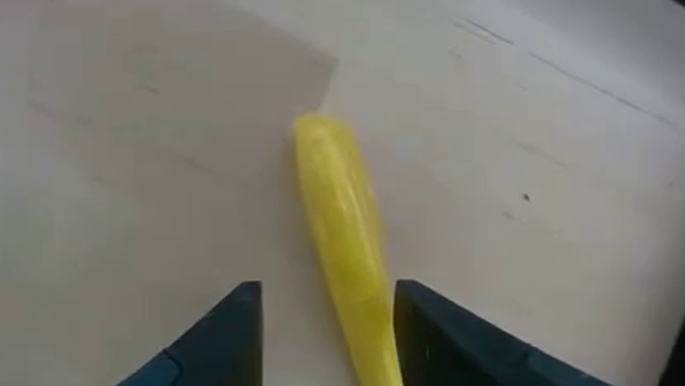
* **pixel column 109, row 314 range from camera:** 118 mm
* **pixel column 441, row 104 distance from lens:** 145 mm
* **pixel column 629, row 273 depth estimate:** 167 mm
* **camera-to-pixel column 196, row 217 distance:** 125 mm
